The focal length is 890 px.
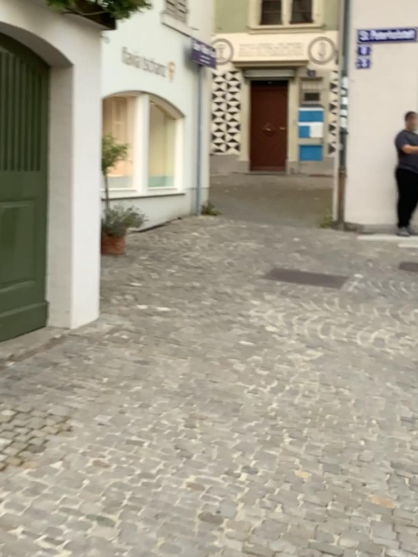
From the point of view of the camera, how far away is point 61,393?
4634 mm

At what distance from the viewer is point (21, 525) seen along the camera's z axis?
317cm

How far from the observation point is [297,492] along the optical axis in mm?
3728

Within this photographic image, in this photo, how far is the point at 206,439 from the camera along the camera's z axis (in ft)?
13.8

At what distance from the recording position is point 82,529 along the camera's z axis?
319 cm

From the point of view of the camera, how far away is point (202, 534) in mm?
3263
